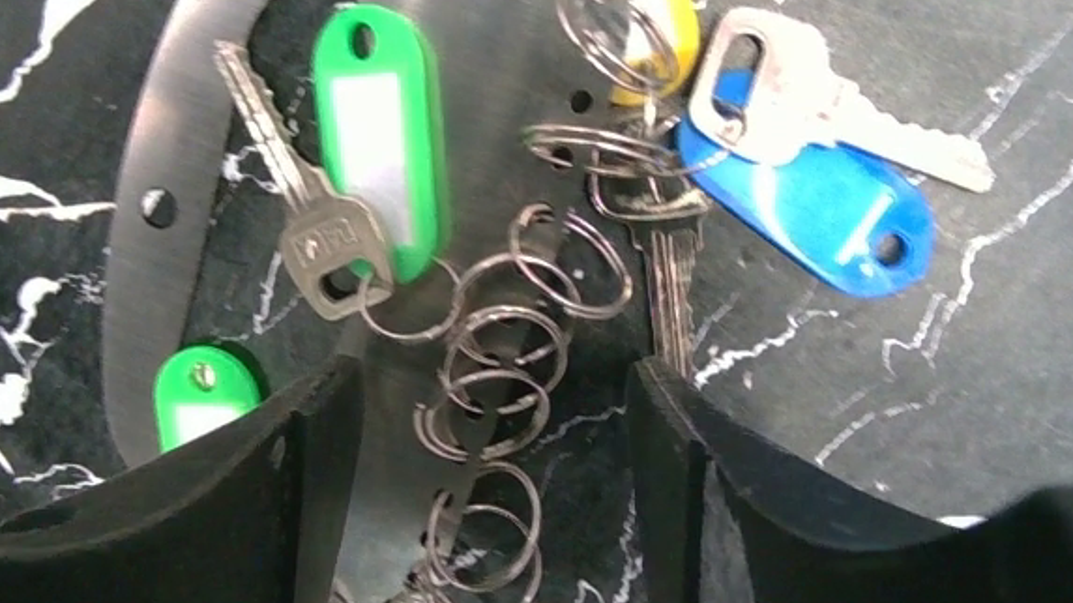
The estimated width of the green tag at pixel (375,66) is two centimetres.
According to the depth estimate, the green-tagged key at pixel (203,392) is sixteen centimetres from the camera.
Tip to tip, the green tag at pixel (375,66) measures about five centimetres.
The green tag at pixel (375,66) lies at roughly fourteen centimetres from the camera.
